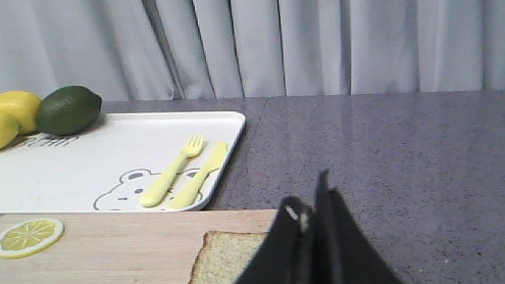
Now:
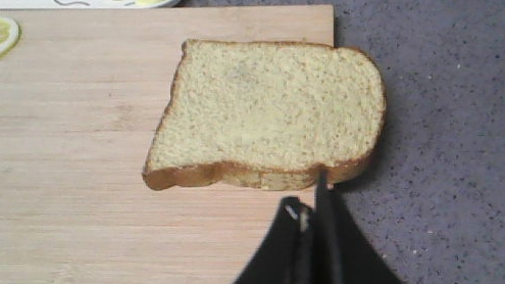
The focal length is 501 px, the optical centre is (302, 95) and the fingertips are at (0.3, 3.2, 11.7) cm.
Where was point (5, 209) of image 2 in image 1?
out of view
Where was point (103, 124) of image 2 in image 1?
out of view
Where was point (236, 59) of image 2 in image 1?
[249, 246]
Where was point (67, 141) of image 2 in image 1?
out of view
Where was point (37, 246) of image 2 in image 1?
out of view
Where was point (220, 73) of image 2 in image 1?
[236, 257]
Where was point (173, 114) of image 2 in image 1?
out of view
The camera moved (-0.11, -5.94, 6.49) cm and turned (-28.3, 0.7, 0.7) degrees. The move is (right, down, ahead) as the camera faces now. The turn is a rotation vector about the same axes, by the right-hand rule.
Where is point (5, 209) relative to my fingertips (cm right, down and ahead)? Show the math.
In image 1: out of view, so can't triangulate
Depth by eye: about 30.1 cm
Right of the camera: about -17.7 cm
Down from the camera: about 6.8 cm
Offset = (right, down, depth) - fingertips = (-17.7, 6.8, 30.1) - (0.3, 3.2, 11.7) = (-18.0, 3.6, 18.4) cm
Would the fingertips close on that exact spot? no
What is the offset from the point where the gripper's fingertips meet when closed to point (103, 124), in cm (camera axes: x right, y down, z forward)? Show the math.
In image 1: out of view, so can't triangulate
Depth by eye: about 34.1 cm
Right of the camera = (x - centre x) * depth / focal length = (103 - 302) * 34.1 / 501 = -13.5 cm
Down from the camera = (y - centre y) * depth / focal length = (124 - 95) * 34.1 / 501 = 2.0 cm
Offset = (right, down, depth) - fingertips = (-13.5, 2.0, 34.1) - (0.3, 3.2, 11.7) = (-13.8, -1.2, 22.4) cm
Would the fingertips close on that exact spot? no
